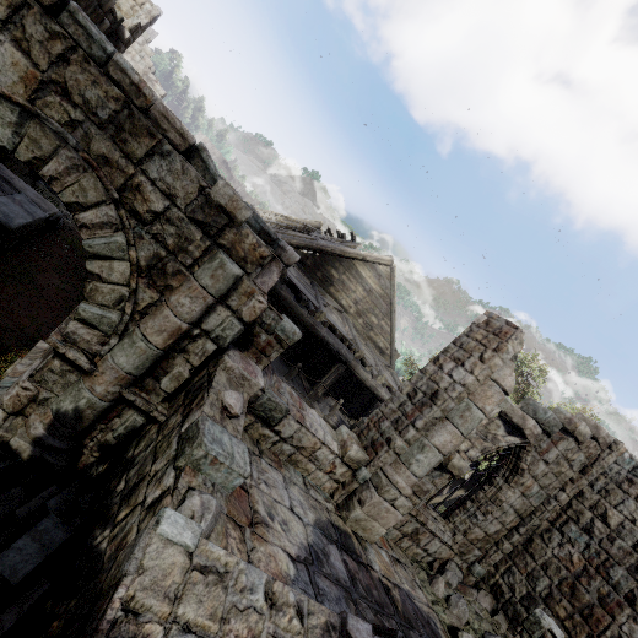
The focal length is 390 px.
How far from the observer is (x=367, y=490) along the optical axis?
27.0 feet

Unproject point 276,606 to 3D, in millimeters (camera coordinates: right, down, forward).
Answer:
(-312, 2086, 2841)

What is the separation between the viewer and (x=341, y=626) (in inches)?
121

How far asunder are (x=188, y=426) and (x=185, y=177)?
310 cm

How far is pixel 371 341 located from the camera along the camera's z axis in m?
17.9

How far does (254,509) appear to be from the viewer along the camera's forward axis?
5649mm

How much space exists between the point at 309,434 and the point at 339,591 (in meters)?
2.76

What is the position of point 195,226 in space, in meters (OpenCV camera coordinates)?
(-1.60, -1.20, 5.03)

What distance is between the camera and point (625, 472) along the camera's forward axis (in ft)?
34.0

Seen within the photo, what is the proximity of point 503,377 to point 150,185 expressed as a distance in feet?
24.4

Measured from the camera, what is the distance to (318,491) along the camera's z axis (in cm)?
825

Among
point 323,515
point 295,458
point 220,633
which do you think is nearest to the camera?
point 220,633

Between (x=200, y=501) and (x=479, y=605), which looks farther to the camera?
(x=479, y=605)

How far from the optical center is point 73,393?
5126 millimetres

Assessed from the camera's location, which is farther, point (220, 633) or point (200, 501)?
point (200, 501)

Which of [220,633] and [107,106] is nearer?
[220,633]

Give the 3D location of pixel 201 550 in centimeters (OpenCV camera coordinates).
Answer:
(-84, 164, 277)

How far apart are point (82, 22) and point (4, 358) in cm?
577

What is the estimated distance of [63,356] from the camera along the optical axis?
5.06m

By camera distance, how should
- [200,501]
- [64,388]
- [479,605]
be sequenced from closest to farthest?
[200,501]
[64,388]
[479,605]

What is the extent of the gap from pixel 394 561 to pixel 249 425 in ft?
15.6

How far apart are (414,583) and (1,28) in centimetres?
1144

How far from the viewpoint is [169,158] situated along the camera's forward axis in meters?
4.70
